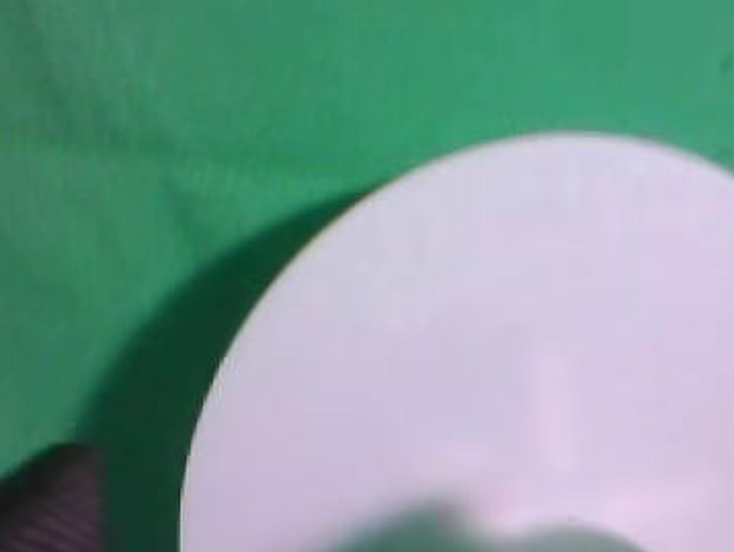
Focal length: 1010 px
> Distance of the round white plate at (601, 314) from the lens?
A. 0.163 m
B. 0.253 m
A
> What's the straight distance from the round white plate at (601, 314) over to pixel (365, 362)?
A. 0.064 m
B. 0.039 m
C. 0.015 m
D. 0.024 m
B
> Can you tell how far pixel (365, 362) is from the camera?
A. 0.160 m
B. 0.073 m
A
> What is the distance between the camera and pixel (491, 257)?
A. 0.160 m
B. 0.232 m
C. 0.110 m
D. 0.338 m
A
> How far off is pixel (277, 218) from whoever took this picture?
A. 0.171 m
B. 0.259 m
A
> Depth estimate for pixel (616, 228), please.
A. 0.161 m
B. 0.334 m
A
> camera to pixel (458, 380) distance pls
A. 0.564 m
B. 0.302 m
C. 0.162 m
C
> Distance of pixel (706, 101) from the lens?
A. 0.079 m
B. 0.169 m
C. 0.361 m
B
